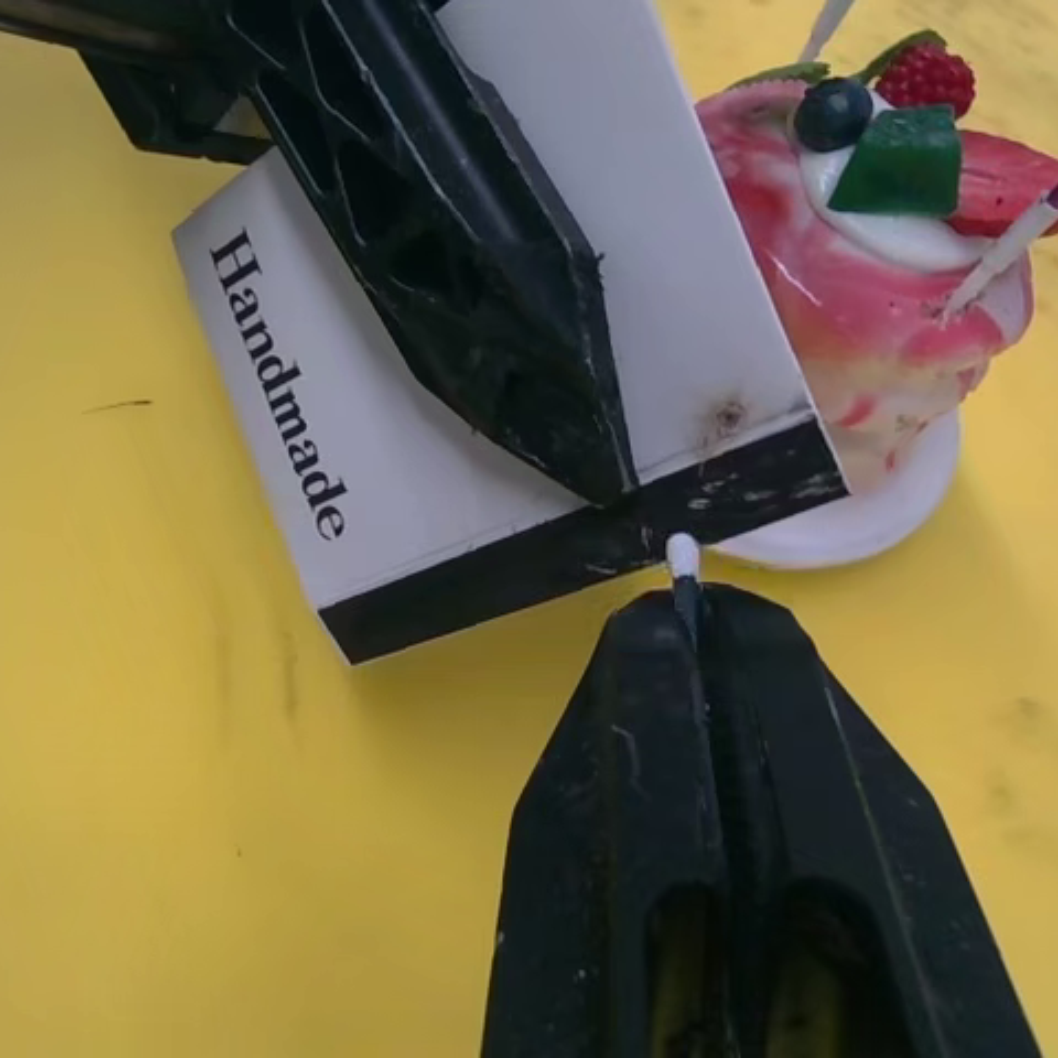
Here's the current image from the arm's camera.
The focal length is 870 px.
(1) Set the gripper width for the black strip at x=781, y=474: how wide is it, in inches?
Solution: 0.4 in
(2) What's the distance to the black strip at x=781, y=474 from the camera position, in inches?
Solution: 4.2 in
